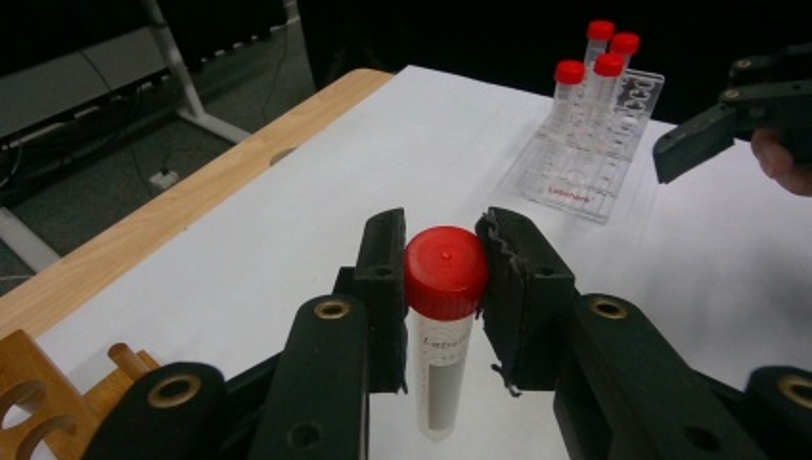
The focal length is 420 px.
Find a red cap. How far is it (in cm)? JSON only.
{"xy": [447, 265], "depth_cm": 8.8}
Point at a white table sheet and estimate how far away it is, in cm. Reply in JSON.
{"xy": [699, 250], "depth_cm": 34.6}
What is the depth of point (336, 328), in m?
0.065
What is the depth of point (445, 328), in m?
0.092
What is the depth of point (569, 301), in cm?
7.0
